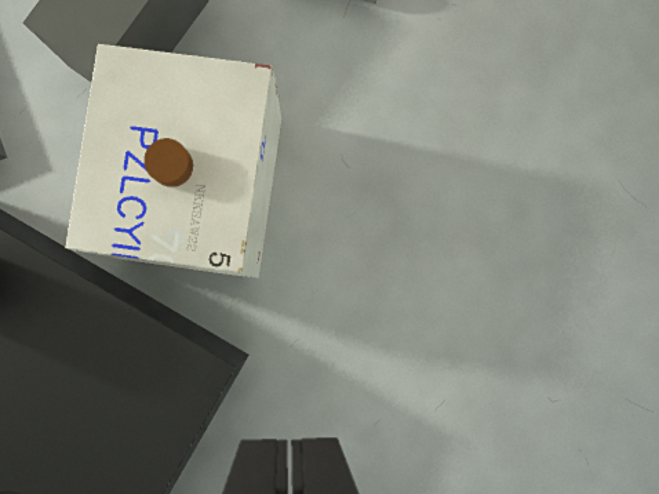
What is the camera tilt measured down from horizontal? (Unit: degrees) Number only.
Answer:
83
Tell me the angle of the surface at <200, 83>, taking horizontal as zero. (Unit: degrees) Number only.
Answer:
0
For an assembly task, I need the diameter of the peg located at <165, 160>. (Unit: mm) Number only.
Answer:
18
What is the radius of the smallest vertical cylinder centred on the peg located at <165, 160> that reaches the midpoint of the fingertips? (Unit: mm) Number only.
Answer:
107
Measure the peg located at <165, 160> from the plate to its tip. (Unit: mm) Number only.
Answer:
8
